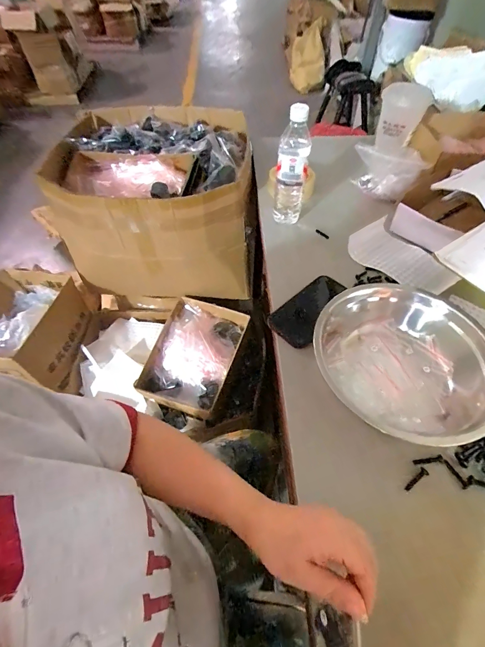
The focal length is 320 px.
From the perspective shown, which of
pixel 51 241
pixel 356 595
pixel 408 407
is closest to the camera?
pixel 356 595

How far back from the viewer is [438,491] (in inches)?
15.70

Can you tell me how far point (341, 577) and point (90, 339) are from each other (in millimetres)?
978

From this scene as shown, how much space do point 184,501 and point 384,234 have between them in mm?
612

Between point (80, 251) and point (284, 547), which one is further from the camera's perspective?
point (80, 251)

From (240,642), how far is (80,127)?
4.417 ft

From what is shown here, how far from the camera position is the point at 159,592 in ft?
0.945

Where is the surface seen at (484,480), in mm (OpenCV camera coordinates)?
(309, 200, 409)

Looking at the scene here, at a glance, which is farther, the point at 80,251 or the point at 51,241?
the point at 51,241

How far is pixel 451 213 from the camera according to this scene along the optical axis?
0.729 metres

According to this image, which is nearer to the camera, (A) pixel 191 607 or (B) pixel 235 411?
(A) pixel 191 607

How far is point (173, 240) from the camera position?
31.68 inches

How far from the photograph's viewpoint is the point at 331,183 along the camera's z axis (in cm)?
83.8

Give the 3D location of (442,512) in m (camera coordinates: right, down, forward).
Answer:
(0.241, 0.228, 0.386)

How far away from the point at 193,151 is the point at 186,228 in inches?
9.92

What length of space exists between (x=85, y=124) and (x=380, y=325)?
108.3cm

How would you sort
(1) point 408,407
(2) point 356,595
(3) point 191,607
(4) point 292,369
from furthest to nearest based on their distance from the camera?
(4) point 292,369
(1) point 408,407
(3) point 191,607
(2) point 356,595

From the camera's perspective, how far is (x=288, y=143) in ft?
1.968

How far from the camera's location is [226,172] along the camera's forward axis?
0.823 meters

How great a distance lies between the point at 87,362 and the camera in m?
1.001

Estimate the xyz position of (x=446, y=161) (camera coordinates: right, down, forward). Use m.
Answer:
(0.474, -0.377, 0.745)

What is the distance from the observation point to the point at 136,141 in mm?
953

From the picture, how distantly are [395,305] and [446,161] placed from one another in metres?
0.476
